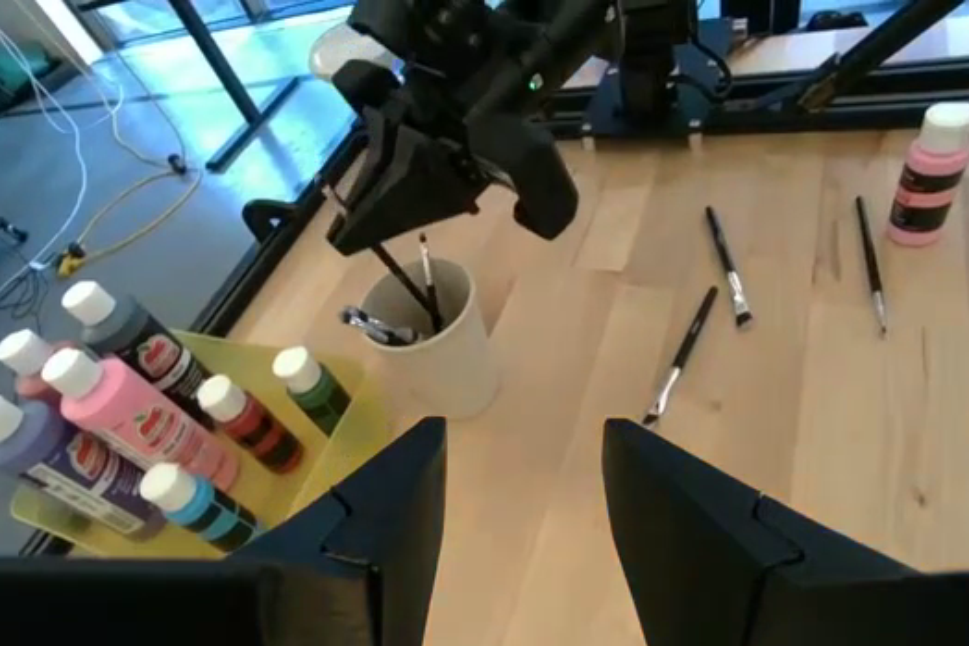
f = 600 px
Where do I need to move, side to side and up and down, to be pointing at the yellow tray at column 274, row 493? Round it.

left 16cm; down 22cm

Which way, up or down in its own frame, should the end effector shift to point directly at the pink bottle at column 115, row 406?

down

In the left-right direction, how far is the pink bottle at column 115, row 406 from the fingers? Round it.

left 24cm

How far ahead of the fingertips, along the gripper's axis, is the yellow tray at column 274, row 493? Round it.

about 30cm

